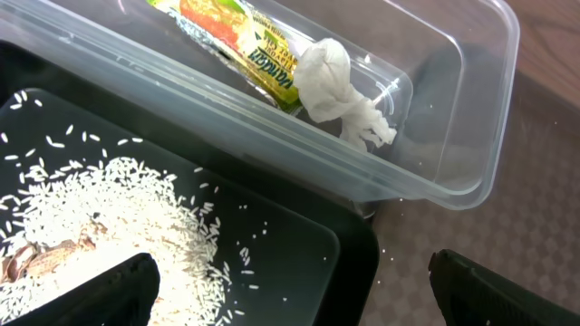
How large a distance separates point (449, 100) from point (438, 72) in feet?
0.121

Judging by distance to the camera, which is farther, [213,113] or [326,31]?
[326,31]

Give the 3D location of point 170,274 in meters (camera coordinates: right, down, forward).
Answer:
(-0.079, 0.072, 0.189)

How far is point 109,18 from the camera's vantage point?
0.218 metres

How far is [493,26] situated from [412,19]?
0.048 m

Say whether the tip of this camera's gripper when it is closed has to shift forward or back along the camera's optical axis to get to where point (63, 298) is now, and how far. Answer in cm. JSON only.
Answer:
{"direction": "back", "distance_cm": 2.9}

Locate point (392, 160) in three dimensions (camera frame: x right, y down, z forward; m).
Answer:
(0.080, -0.002, 0.234)

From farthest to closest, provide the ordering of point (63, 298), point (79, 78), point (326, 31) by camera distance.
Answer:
point (326, 31) → point (79, 78) → point (63, 298)

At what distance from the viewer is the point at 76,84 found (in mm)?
177

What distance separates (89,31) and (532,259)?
355 millimetres

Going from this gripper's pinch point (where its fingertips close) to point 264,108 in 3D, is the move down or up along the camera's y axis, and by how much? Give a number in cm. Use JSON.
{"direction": "up", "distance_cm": 5.7}

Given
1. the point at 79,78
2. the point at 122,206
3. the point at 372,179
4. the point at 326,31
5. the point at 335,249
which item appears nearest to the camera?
the point at 372,179

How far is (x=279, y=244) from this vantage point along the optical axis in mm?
211

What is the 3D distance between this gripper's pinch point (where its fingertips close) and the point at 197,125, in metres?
0.106

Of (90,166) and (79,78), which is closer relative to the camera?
(79,78)

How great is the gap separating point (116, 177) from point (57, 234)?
48 millimetres

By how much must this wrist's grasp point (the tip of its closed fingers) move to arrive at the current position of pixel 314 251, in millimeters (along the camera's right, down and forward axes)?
(17, 30, 120)

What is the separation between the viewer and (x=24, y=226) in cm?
17.8

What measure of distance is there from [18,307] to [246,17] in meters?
0.238

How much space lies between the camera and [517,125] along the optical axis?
0.291 m

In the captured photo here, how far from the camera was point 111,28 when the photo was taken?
0.711 feet

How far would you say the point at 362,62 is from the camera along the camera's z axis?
0.840ft

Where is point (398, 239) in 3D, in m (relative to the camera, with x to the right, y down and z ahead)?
(0.084, 0.060, 0.234)

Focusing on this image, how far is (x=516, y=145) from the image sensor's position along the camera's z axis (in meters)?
0.285

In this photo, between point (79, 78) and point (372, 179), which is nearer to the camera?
point (372, 179)

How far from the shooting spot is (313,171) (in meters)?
0.177

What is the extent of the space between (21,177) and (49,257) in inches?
2.13
